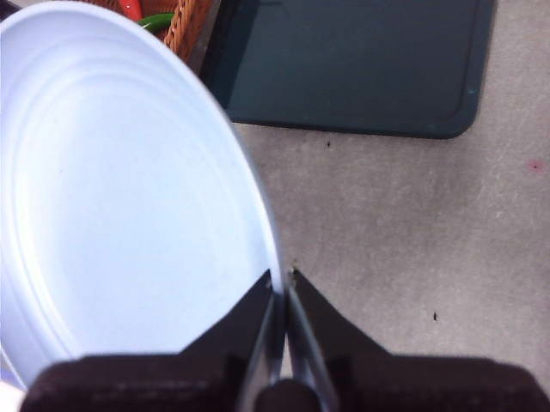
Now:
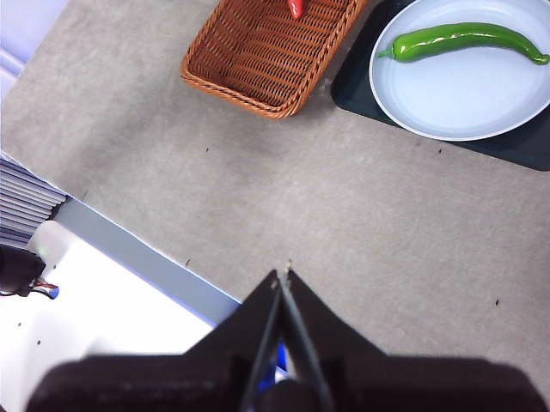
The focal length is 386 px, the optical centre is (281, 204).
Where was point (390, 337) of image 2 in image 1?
hidden
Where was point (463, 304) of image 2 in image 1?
[396, 329]
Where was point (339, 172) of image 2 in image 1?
hidden
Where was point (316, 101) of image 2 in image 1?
hidden
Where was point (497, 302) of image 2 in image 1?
[435, 317]
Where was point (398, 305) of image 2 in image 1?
hidden
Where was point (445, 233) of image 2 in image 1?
[355, 243]
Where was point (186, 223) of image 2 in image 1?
hidden
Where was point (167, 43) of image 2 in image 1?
hidden
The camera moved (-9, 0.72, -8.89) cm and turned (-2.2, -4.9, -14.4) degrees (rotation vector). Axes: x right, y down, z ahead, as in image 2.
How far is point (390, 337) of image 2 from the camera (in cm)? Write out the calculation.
Match in image 1: hidden, so can't triangulate
Estimated depth ≈ 38.8 cm
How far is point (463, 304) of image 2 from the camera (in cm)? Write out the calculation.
Match in image 1: (396, 329)
Lens distortion: small
With the camera's turn undone = (396, 329) rotated by (2.2, 4.9, 14.4) degrees = (397, 345)
Disparity in x = 397 − 463 = -66 px
Pixels from centre = 397 − 281 = 116 px
Depth = (focal length × move right − pixels from centre × move ahead) ÷ disparity = (386 × (-9) − 116 × (-8.89)) ÷ (-66) = (-3474 − (-1031.24)) ÷ (-66) = -2442.76 ÷ (-66) = 37.0 cm
